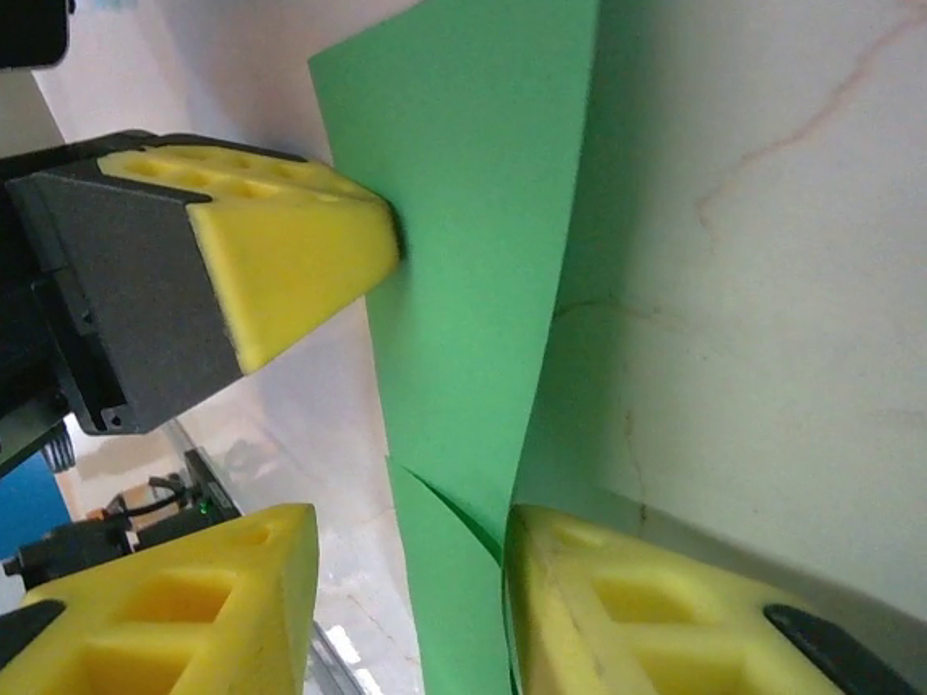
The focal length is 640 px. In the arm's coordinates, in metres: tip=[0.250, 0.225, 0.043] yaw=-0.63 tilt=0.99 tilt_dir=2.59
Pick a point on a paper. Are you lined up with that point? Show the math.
Paper: pixel (452, 106)
Spot straight below the gripper: (575, 447)
Error right in the image ≈ -0.034 m
Error up in the image ≈ 0.052 m
Image right, in the arm's axes = (cos(yaw), sin(yaw)) = (cos(-0.63), sin(-0.63)) = (0.808, -0.589)
Image up, in the arm's axes = (-sin(yaw), cos(yaw)) = (0.589, 0.808)
Move = error right × image right + error up × image up = -0.034 × (0.808, -0.589) + 0.052 × (0.589, 0.808) = (0.003, 0.062) m
Target = tip + move = (0.250, 0.225) + (0.003, 0.062) = (0.253, 0.287) m
Length of the move = √(0.003² + 0.062²) = 0.062 m
Lined up (within 0.02 m)? 0.062 ≥ 0.02, so no
